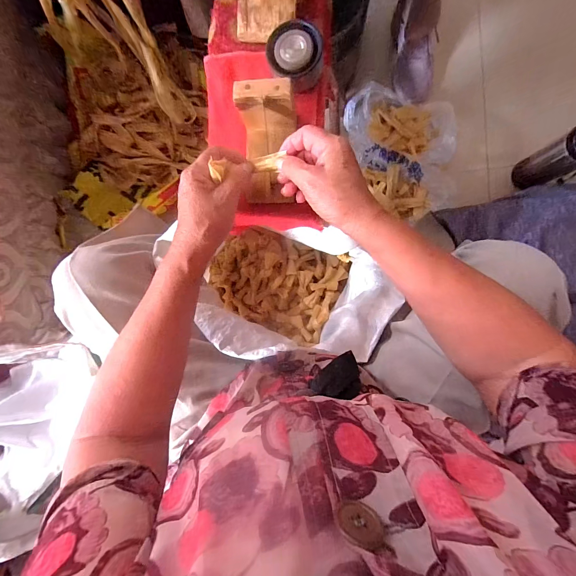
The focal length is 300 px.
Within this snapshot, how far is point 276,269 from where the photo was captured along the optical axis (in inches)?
23.32

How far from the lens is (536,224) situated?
21.78 inches

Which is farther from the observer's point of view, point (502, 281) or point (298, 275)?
point (298, 275)

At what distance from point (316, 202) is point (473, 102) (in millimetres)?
701

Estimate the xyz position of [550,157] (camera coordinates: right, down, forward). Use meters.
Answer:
(0.536, -0.266, 0.621)

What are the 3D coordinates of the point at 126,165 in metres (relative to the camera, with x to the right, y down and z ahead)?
(-0.405, -0.309, 0.764)

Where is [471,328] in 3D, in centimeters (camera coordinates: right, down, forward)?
(17.0, 3.7, 28.1)

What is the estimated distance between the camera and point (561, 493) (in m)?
0.19

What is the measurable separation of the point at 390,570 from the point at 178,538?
5.00 inches

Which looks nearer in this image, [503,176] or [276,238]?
[276,238]

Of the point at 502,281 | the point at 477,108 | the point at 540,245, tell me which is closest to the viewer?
the point at 502,281

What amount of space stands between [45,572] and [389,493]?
21.6cm

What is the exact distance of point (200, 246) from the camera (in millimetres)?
306

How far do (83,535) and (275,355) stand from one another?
0.27 meters

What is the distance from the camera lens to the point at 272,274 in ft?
1.96

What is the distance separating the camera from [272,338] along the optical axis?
0.51 metres

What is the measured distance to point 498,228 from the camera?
23.63 inches

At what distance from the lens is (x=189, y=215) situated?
11.96 inches

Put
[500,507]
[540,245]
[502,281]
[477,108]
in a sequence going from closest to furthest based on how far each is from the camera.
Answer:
[500,507] → [502,281] → [540,245] → [477,108]

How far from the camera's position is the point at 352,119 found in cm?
71.3

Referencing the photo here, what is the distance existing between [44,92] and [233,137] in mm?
663

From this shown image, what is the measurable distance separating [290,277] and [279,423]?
356mm

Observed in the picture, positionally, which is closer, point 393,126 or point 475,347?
point 475,347
